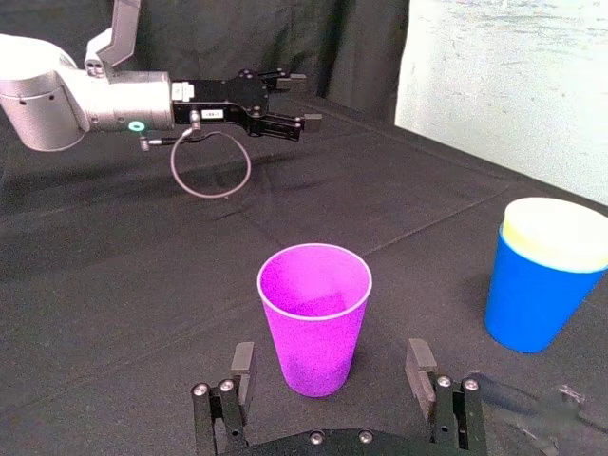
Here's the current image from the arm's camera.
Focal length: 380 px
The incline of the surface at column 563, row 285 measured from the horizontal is 83 degrees.
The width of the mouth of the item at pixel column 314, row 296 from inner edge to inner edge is 6.0 cm.
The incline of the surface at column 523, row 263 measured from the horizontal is 86 degrees.
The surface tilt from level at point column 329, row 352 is 81 degrees.
